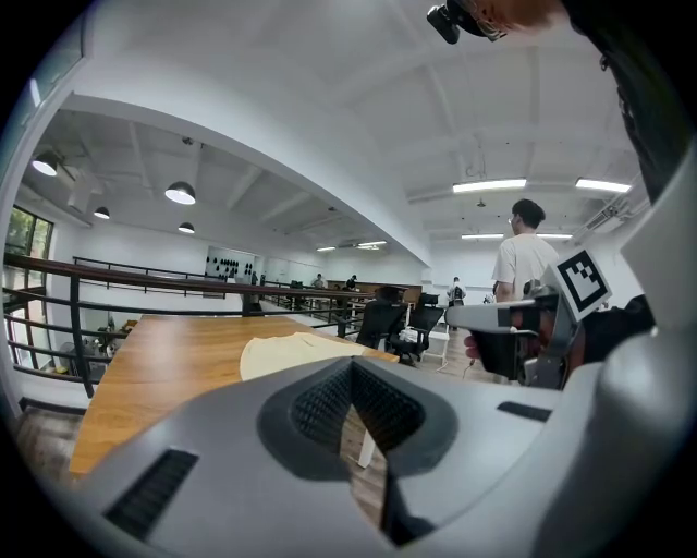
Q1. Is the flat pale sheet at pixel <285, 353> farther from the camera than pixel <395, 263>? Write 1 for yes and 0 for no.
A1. 0

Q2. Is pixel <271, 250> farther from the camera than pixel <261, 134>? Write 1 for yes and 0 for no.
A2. 1

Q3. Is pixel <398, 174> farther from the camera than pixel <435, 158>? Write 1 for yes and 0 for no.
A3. 1

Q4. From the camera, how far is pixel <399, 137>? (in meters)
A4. 2.33 m.

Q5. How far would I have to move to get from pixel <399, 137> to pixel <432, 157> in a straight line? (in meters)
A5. 0.82 m.

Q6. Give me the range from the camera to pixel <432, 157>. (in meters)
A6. 2.60 m.

